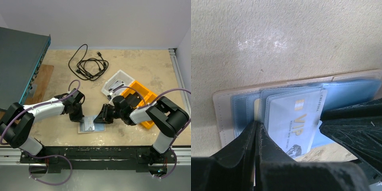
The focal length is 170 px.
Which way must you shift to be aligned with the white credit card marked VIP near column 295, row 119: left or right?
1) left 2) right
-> 2)
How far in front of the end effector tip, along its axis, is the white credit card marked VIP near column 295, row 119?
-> 0.9 cm
